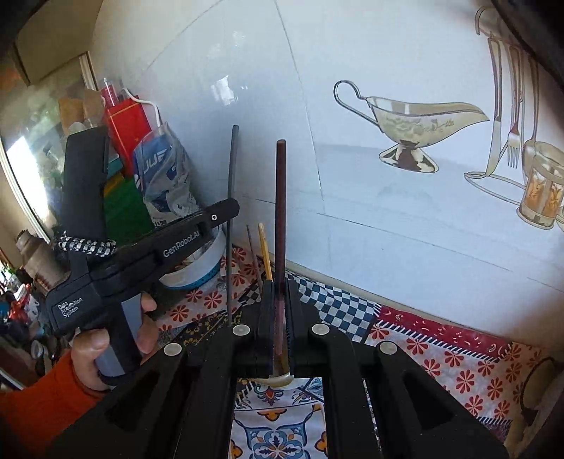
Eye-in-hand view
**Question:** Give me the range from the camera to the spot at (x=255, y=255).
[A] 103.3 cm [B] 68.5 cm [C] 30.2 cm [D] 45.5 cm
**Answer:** D

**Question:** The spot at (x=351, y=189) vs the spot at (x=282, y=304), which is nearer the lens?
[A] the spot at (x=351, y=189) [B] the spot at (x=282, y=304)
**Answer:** B

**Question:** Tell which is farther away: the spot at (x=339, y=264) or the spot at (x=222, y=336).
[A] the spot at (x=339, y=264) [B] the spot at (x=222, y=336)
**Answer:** A

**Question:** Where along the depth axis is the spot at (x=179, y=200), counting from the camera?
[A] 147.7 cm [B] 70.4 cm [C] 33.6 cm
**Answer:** C

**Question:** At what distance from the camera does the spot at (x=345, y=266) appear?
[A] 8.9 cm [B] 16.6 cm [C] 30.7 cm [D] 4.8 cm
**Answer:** C

